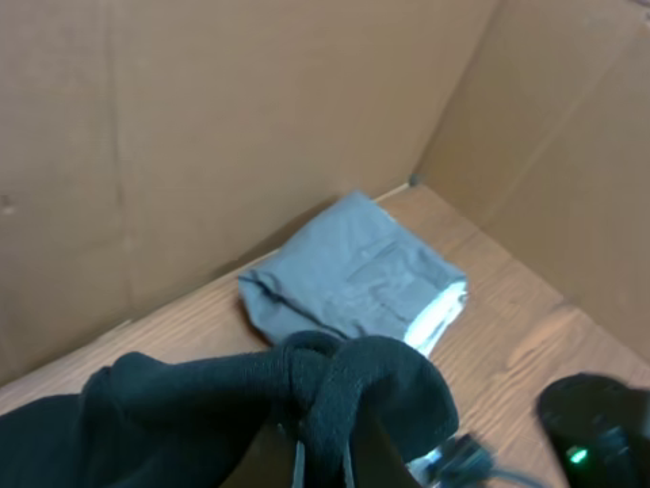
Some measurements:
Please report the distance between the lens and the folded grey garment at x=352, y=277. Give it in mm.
About 625 mm
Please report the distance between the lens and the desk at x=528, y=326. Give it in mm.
About 784 mm
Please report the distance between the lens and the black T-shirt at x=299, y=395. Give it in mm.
About 78 mm
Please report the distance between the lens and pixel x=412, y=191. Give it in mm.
About 973 mm
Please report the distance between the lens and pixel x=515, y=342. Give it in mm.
About 749 mm
